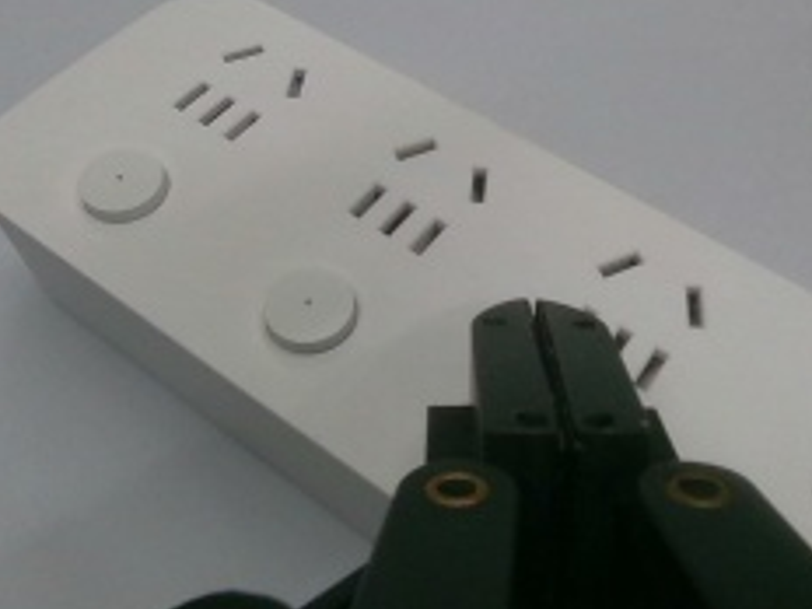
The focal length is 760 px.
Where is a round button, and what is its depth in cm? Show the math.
Position in the image: (124, 180)
Edge pixels: (78, 187), (166, 187)
Span in the image = 166 - 78 = 88 px
Physical span ≈ 1.5 cm
Depth = focal length × physical span / span in the image = 760 × 1.5 / 88 = 13.0 cm
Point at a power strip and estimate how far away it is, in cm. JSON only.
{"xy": [260, 208], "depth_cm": 12.9}
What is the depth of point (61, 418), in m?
0.142
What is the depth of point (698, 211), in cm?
17.2
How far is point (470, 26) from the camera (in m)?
0.200
